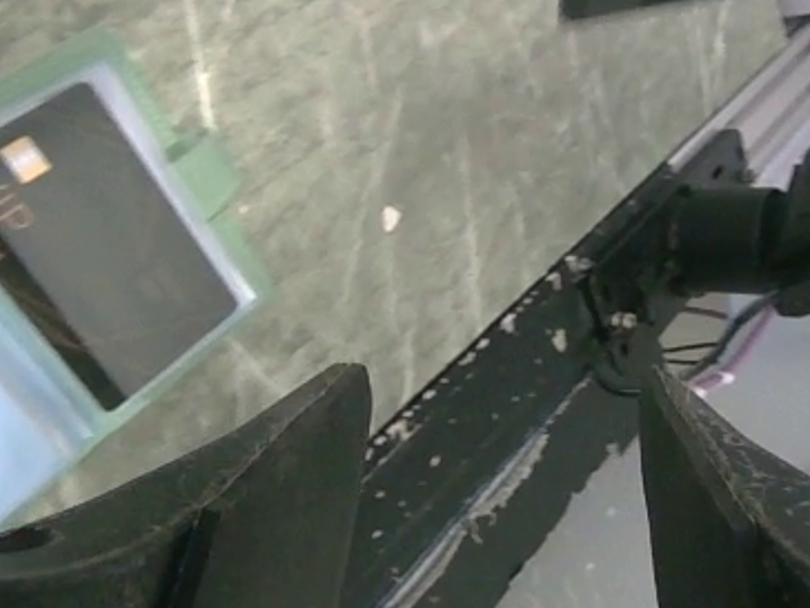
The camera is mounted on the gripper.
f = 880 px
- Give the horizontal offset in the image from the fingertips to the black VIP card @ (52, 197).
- Left 14.1 centimetres
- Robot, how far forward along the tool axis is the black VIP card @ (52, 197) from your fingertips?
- 9.4 centimetres
